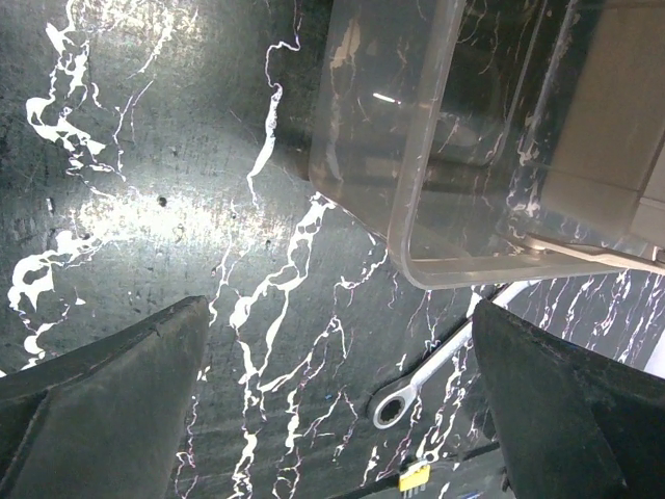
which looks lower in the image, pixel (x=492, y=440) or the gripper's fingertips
Pixel (x=492, y=440).
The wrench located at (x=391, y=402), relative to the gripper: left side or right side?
Right.
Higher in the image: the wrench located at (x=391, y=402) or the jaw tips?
The jaw tips.
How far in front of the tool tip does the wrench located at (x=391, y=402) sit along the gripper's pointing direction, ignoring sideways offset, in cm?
About 6.3 cm.
